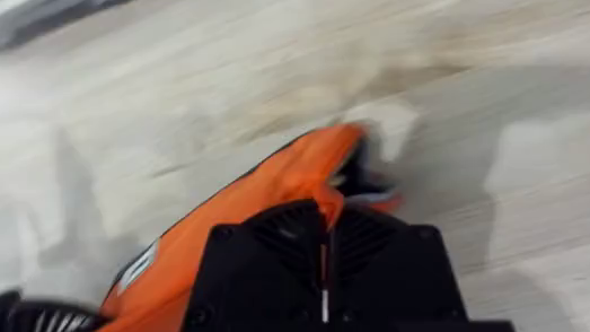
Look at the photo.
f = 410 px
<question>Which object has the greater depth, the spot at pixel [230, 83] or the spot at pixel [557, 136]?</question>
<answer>The spot at pixel [230, 83].</answer>
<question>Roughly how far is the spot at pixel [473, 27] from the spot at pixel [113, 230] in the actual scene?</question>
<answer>317 mm.</answer>
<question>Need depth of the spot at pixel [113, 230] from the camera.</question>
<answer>348 mm.</answer>
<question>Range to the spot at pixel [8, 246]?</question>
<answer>372 mm.</answer>
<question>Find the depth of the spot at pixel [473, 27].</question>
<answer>279 mm.</answer>
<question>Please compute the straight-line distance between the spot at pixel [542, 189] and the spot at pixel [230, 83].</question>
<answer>237 mm.</answer>
